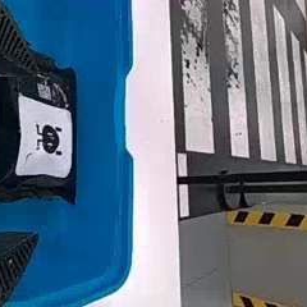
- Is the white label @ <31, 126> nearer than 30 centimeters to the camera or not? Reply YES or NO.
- YES
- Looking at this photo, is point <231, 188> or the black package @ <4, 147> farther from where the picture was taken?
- point <231, 188>
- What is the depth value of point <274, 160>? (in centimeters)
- 339.7 centimeters
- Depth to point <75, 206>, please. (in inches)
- 10.6 inches
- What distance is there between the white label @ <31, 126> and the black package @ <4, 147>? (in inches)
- 1.0 inches
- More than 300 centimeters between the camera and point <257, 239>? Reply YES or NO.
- NO
